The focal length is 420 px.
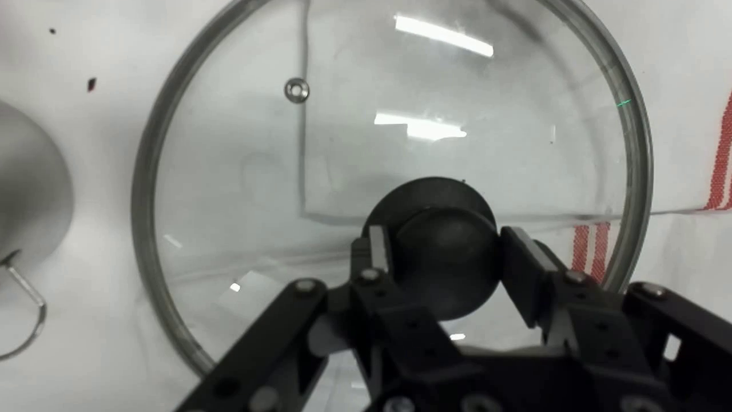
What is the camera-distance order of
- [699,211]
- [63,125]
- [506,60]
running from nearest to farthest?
[63,125], [506,60], [699,211]

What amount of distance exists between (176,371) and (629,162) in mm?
268

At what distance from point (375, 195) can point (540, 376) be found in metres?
0.15

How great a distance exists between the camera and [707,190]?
0.26 m

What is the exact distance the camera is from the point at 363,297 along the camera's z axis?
0.379 feet

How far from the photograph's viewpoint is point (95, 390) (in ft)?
0.75

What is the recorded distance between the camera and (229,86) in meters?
0.21

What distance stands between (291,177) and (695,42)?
0.24m

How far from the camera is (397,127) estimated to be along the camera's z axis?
0.737ft

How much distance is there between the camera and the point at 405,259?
157 millimetres

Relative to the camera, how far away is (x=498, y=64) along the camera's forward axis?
0.744 feet

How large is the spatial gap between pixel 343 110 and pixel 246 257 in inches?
3.72

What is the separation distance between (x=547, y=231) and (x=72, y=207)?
0.26 meters

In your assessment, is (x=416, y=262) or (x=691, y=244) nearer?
(x=416, y=262)

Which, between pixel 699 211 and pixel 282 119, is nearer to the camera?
pixel 282 119

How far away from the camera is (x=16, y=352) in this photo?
0.22 meters

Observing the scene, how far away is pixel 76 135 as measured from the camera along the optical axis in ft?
0.66

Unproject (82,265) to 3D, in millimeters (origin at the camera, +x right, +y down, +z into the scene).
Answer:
(-145, 30, 214)

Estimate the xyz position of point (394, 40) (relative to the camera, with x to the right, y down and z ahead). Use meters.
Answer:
(0.014, -0.086, 0.215)

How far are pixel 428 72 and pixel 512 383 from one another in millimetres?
172

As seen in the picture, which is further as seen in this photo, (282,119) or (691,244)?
(691,244)

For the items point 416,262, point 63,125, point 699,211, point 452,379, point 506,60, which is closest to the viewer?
point 452,379

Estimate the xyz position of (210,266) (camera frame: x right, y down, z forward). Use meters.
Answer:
(-0.084, 0.032, 0.226)
